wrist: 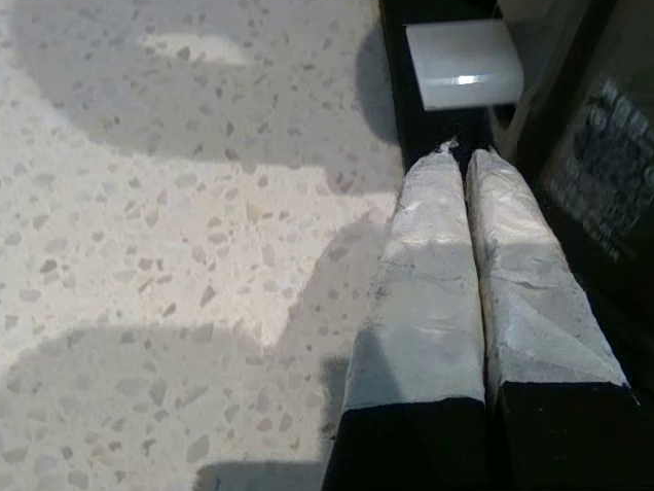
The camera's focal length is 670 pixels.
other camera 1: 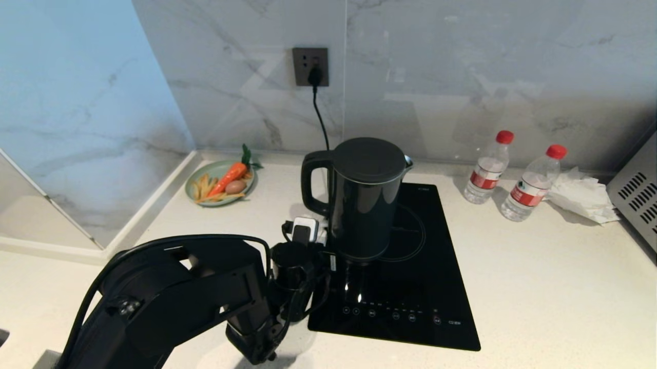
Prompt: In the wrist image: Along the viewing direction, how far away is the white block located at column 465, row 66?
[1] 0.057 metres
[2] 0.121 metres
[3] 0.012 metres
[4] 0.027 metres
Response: [2] 0.121 metres

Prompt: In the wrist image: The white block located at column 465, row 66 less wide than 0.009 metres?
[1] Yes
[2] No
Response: [2] No

